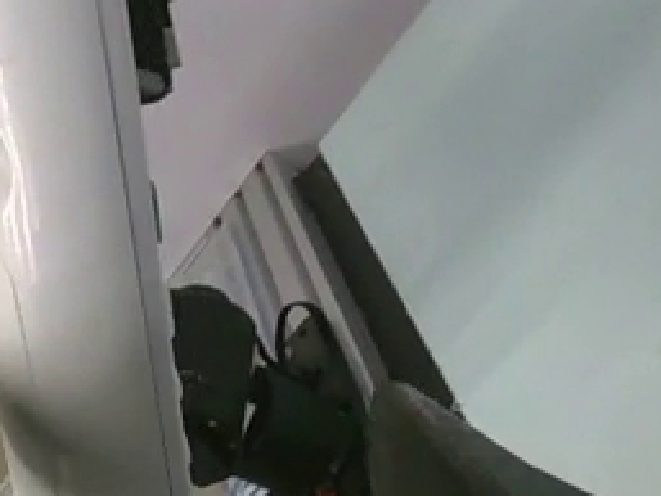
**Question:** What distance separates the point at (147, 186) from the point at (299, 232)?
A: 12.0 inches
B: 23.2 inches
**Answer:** B

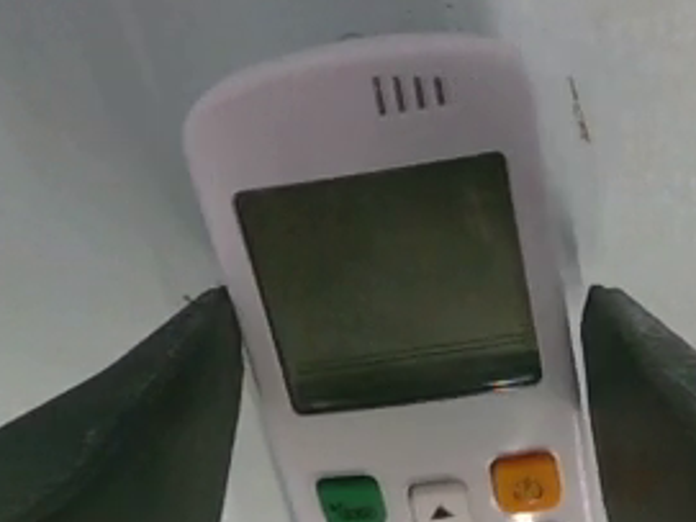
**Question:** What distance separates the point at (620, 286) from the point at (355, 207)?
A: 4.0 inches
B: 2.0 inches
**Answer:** B

